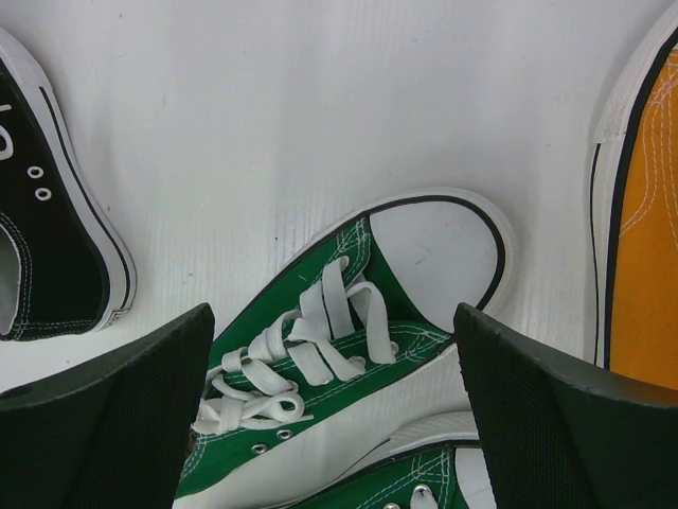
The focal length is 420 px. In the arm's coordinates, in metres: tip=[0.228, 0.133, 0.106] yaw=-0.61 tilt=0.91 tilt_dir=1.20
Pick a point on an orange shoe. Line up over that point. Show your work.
Orange shoe: pixel (634, 177)
Going straight down, the gripper lands at: (362, 301)
Error right in the picture ≈ 0.119 m
Error up in the picture ≈ 0.054 m
Picture right, in the arm's axes = (cos(yaw), sin(yaw)) = (cos(-0.61), sin(-0.61)) = (0.820, -0.573)
Picture up, in the arm's axes = (-sin(yaw), cos(yaw)) = (0.573, 0.820)
Move = error right · picture right + error up · picture up = 0.119 · (0.820, -0.573) + 0.054 · (0.573, 0.820) = (0.129, -0.024) m
Goal = tip + move = (0.228, 0.133) + (0.129, -0.024) = (0.357, 0.109) m
Length of the move = √(0.129² + (-0.024)²) = 0.131 m
Lined up already (within 0.02 m)? 0.131 ≥ 0.02, so no
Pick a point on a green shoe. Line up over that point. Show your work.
Green shoe: pixel (316, 376)
Going straight down, the gripper lands at: (362, 301)
Error right in the picture ≈ -0.021 m
Error up in the picture ≈ -0.035 m
Picture right, in the arm's axes = (cos(yaw), sin(yaw)) = (cos(-0.61), sin(-0.61)) = (0.820, -0.573)
Picture up, in the arm's axes = (-sin(yaw), cos(yaw)) = (0.573, 0.820)
Move = error right · picture right + error up · picture up = -0.021 · (0.820, -0.573) + (-0.035) · (0.573, 0.820) = (-0.037, -0.017) m
Goal = tip + move = (0.228, 0.133) + (-0.037, -0.017) = (0.191, 0.116) m
Length of the move = √((-0.037)² + (-0.017)²) = 0.041 m
Lined up already (within 0.02 m)? 0.041 ≥ 0.02, so no
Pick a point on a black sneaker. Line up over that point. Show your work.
Black sneaker: pixel (67, 269)
Going straight down, the gripper lands at: (362, 301)
Error right in the picture ≈ -0.186 m
Error up in the picture ≈ 0.015 m
Picture right, in the arm's axes = (cos(yaw), sin(yaw)) = (cos(-0.61), sin(-0.61)) = (0.820, -0.573)
Picture up, in the arm's axes = (-sin(yaw), cos(yaw)) = (0.573, 0.820)
Move = error right · picture right + error up · picture up = -0.186 · (0.820, -0.573) + 0.015 · (0.573, 0.820) = (-0.144, 0.119) m
Goal = tip + move = (0.228, 0.133) + (-0.144, 0.119) = (0.084, 0.252) m
Length of the move = √((-0.144)² + 0.119²) = 0.187 m
Lined up already (within 0.02 m)? 0.187 ≥ 0.02, so no
